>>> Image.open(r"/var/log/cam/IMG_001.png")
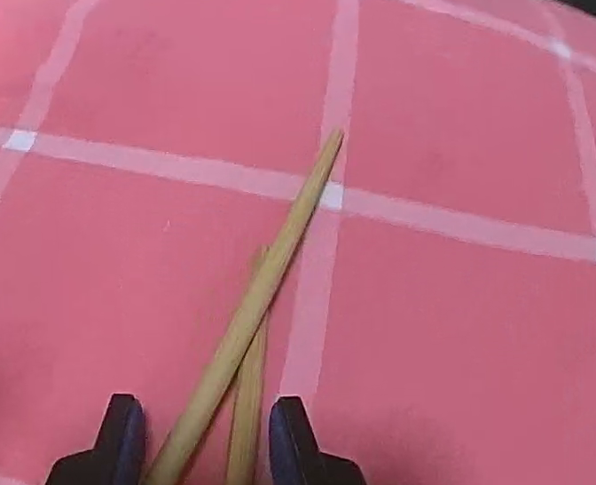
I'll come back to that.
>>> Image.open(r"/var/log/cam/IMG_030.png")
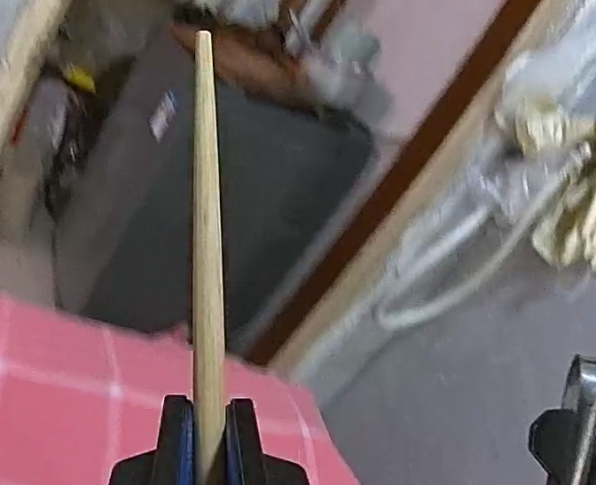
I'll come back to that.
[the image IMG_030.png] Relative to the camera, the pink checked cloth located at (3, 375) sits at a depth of 38.0 centimetres.
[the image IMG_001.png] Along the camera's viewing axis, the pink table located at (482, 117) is 19.2 centimetres out.
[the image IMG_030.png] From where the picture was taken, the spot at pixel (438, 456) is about 92.0 centimetres away.
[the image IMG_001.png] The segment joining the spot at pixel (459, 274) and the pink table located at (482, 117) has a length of 6.7 centimetres.
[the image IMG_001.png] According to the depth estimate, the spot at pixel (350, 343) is 14.2 centimetres from the camera.
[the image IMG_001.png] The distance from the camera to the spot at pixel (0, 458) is 10.6 centimetres.
